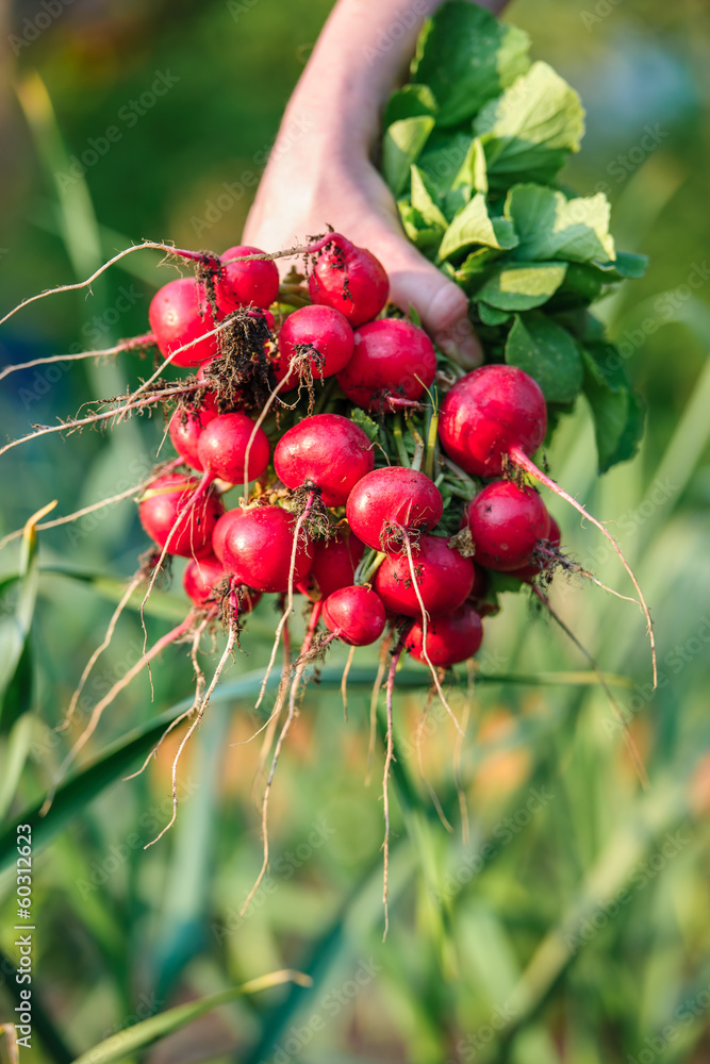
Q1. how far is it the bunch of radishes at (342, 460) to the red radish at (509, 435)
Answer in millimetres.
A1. 54 millimetres.

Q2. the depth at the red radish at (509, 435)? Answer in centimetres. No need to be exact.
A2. 30 centimetres.

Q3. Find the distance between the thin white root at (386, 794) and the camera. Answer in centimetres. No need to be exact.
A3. 28 centimetres.

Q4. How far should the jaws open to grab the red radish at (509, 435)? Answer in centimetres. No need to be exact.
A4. 3 centimetres.

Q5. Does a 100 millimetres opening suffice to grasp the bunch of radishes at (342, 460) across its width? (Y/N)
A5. N.

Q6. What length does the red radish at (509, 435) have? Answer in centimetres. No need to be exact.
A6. 11 centimetres.

